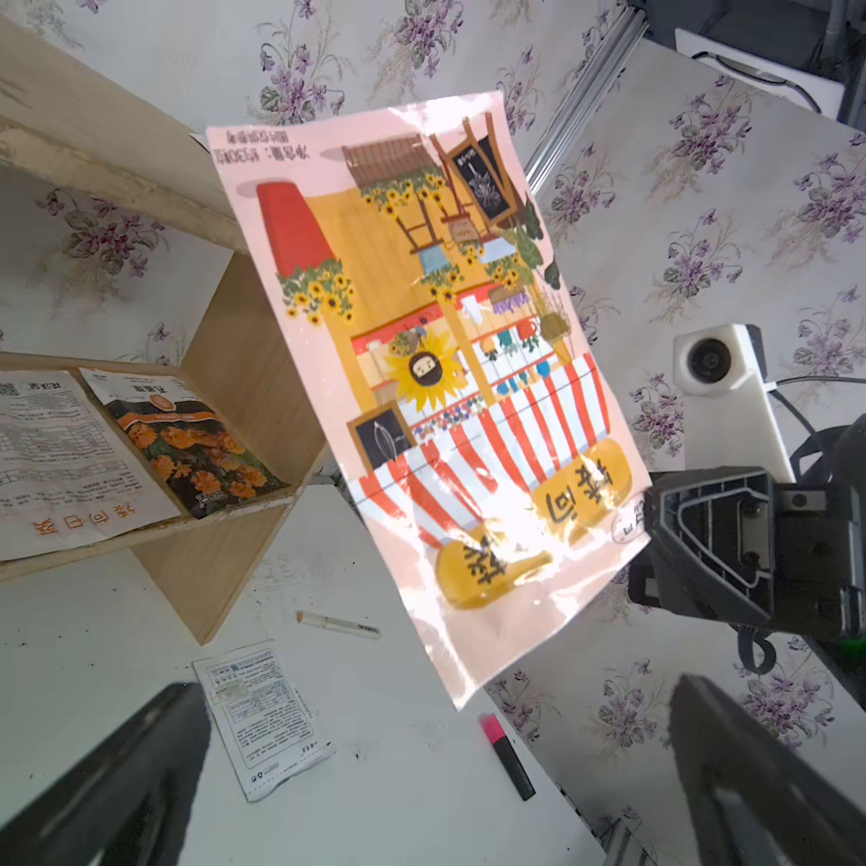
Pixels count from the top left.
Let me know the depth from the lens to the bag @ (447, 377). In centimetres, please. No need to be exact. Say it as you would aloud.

Nineteen centimetres

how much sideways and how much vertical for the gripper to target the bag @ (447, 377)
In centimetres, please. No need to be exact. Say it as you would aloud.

Right zero centimetres / up two centimetres

